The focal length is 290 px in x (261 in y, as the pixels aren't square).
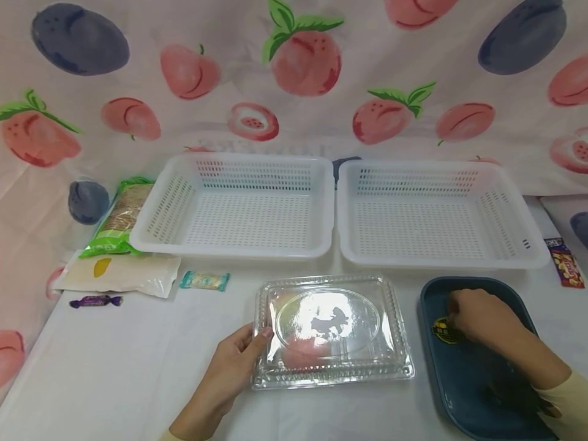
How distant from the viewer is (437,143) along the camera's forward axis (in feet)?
1.843

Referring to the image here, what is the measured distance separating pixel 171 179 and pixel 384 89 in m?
0.449

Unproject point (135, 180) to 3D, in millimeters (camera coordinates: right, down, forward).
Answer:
(-371, -103, 726)

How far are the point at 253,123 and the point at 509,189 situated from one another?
0.521 meters

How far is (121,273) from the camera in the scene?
0.570 meters

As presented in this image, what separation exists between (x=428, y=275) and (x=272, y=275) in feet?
0.982

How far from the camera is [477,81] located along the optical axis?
444mm

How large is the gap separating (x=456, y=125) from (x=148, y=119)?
0.565 meters

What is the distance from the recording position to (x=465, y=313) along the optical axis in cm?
40.2

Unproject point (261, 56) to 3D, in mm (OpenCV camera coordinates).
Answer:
(-47, -271, 446)

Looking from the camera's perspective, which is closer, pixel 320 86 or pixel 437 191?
pixel 320 86

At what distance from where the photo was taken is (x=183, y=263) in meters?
0.592

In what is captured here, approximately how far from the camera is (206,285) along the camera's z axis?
56.7cm

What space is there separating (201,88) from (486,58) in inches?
17.15

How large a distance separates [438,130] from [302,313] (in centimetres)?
43.7

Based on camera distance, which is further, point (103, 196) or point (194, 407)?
point (103, 196)

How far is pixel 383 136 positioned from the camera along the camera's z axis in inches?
21.70

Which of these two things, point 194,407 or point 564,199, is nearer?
point 194,407

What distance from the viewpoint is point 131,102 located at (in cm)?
52.8

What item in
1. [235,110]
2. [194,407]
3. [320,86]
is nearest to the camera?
[194,407]

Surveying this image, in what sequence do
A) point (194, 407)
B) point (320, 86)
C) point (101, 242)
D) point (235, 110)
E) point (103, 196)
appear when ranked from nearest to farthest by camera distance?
1. point (194, 407)
2. point (320, 86)
3. point (235, 110)
4. point (101, 242)
5. point (103, 196)

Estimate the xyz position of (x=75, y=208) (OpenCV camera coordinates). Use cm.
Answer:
(-42.9, -2.7, 61.6)

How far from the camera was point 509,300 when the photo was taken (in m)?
0.448
